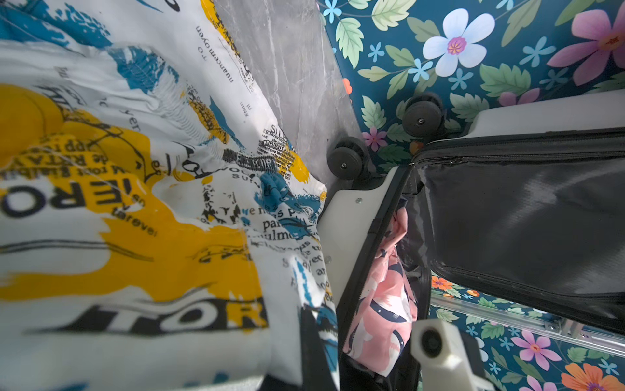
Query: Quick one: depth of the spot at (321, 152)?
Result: 36.6 cm or so.
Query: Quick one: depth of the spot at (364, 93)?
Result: 46.0 cm or so.
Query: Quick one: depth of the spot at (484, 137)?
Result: 30.1 cm or so.
